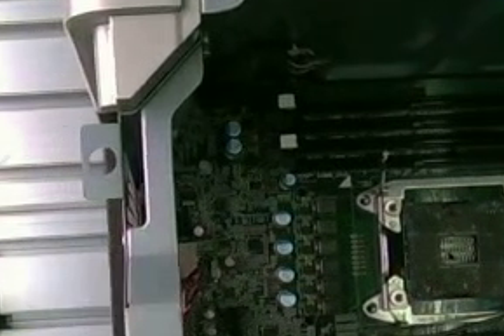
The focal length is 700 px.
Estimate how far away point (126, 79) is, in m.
0.210
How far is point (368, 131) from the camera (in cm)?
35.8
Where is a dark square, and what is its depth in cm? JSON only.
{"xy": [459, 235], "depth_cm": 35.6}
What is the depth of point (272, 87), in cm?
35.1
